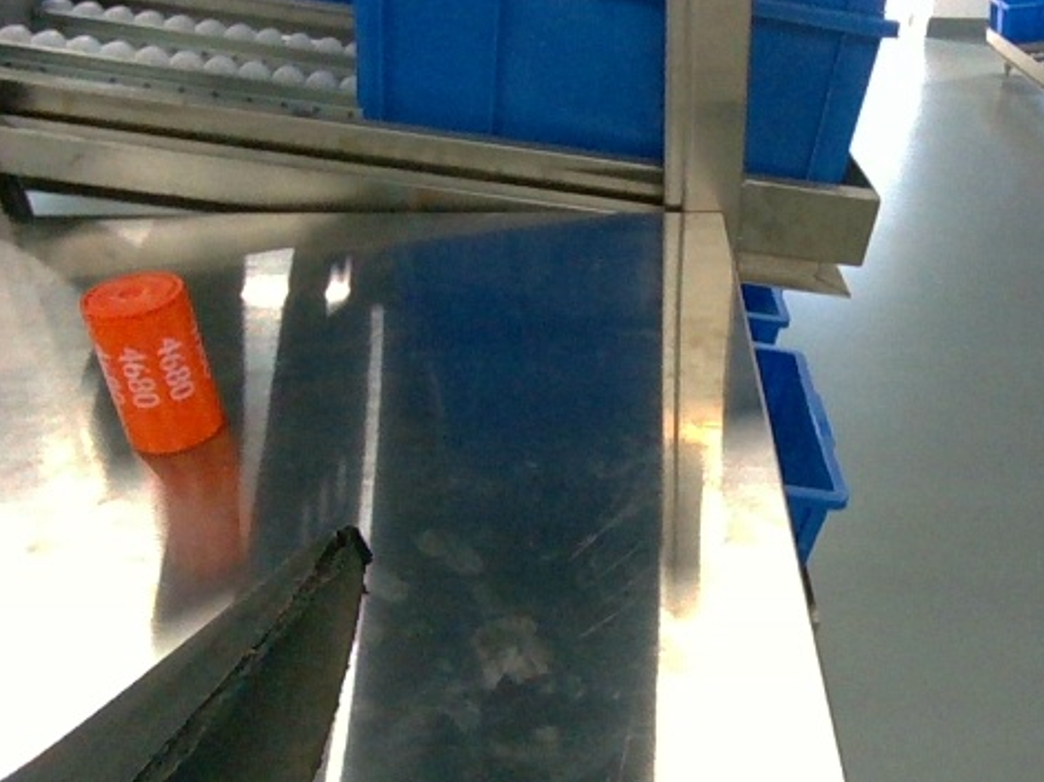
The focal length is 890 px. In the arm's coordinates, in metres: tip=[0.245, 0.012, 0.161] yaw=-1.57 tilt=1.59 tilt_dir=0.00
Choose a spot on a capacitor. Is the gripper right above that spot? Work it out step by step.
Capacitor: at (151, 364)
Where the gripper would land: below the image
Offset right in the image: about -0.249 m
Offset up in the image: about 0.295 m
Image right, in the arm's axes = (cos(yaw), sin(yaw)) = (cos(-1.57), sin(-1.57)) = (0.001, -1.000)
Image up, in the arm's axes = (-sin(yaw), cos(yaw)) = (1.000, 0.001)
Move = offset right * image right + offset up * image up = -0.249 * (0.001, -1.000) + 0.295 * (1.000, 0.001) = (0.295, 0.249) m
New position = tip + move = (0.245, 0.012) + (0.295, 0.249) = (0.540, 0.261) m
Length of the move = sqrt(0.295^2 + 0.249^2) = 0.386 m
Lined up (within 0.02 m)? 0.386 >= 0.02, so no
